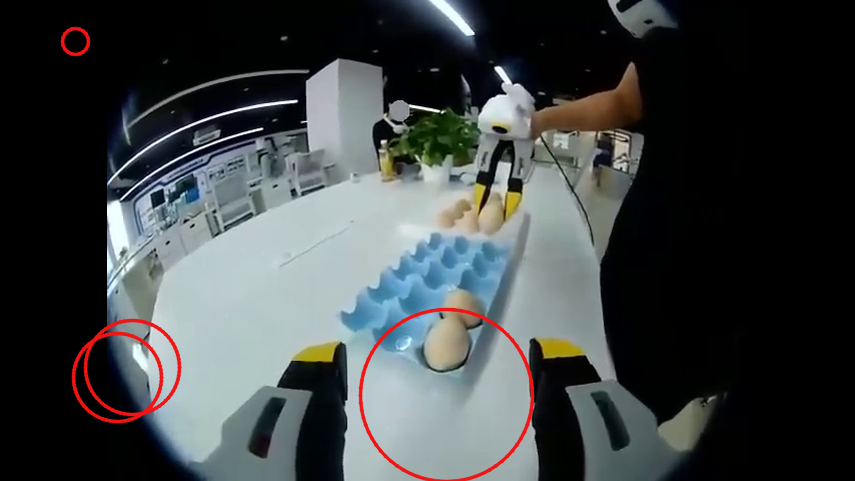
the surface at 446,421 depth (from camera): 13.5 centimeters
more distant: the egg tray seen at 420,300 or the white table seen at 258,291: The white table
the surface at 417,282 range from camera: 25.3 centimeters
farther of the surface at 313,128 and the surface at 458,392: The surface at 313,128
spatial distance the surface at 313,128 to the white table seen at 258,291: 377.0 centimeters
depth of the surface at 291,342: 20.1 centimeters
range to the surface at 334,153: 288.3 centimeters
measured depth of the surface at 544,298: 26.6 centimeters
